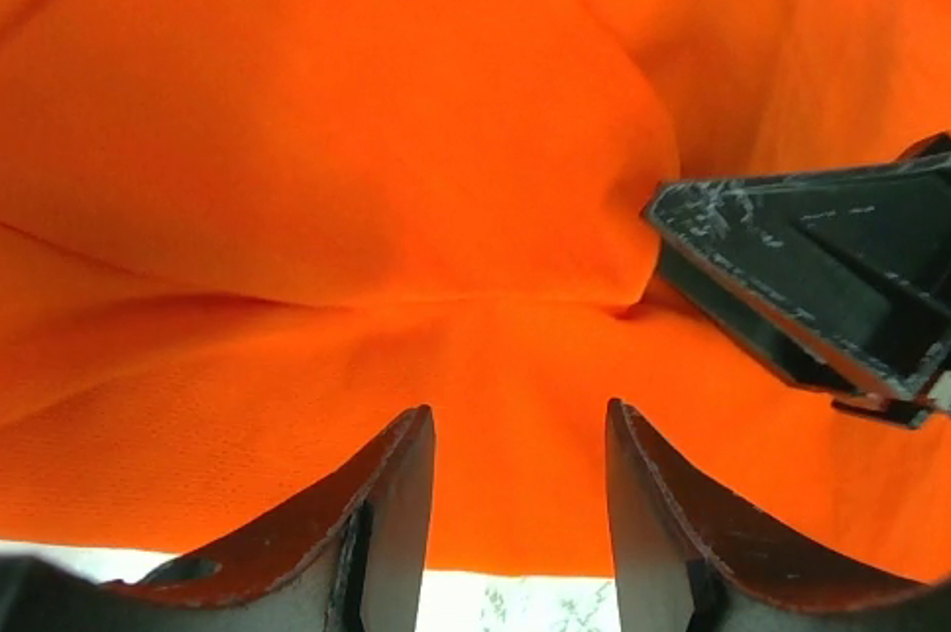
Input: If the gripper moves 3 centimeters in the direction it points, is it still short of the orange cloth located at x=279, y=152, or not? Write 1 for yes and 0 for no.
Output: 1
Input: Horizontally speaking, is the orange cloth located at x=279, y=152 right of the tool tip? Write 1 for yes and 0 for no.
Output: 0
